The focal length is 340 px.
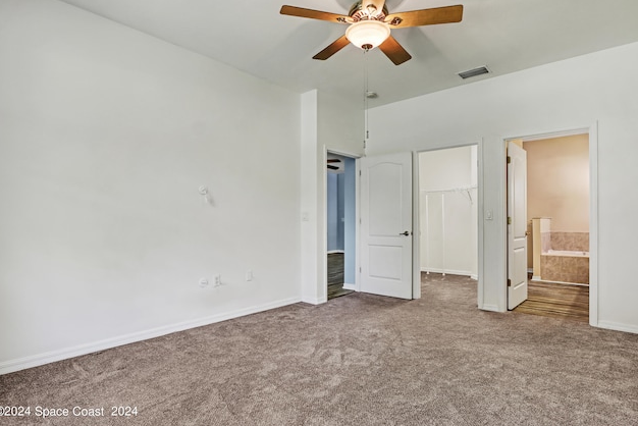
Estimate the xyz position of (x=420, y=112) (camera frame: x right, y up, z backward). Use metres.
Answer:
(1.45, 1.43, -4.87)

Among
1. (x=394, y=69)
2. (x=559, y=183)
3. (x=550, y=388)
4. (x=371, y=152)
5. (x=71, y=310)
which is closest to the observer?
(x=550, y=388)

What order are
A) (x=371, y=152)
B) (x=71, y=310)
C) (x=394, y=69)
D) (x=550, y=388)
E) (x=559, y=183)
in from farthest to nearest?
(x=559, y=183), (x=371, y=152), (x=394, y=69), (x=71, y=310), (x=550, y=388)

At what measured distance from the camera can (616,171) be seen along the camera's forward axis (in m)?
3.48

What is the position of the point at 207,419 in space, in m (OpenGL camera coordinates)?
(-0.63, -1.16, -1.93)

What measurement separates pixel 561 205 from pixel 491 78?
3862mm

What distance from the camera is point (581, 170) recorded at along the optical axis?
6498 mm

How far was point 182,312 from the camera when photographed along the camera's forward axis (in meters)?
3.50

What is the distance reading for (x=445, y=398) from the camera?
213 centimetres

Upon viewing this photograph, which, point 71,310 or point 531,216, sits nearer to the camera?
point 71,310

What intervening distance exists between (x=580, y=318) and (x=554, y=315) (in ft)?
0.78

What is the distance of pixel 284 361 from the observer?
8.88 feet

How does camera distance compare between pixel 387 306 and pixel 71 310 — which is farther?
pixel 387 306

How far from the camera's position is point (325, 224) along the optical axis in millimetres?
4718

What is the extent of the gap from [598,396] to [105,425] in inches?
116

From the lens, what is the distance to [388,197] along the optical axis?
198 inches

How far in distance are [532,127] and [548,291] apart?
9.18ft

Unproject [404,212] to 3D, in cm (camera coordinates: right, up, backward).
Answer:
(121, 1, -486)

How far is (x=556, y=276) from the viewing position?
6052 mm

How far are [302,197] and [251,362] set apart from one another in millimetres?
2540

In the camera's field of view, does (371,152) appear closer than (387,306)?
No

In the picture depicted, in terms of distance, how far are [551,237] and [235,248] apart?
6171 mm

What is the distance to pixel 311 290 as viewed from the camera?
4.64m
